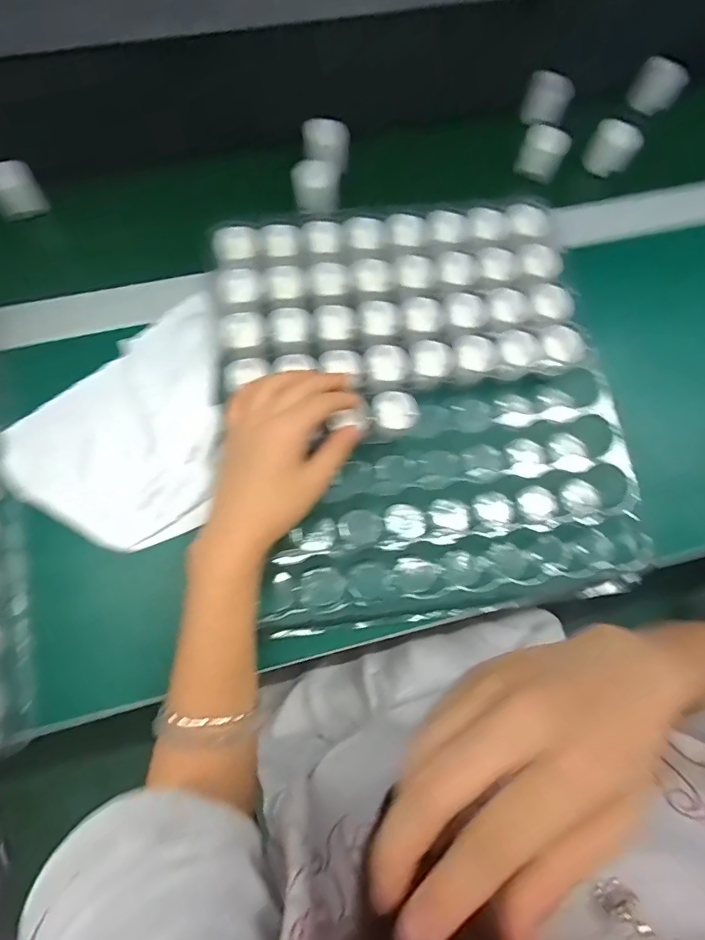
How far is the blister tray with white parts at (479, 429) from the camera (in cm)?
40.0
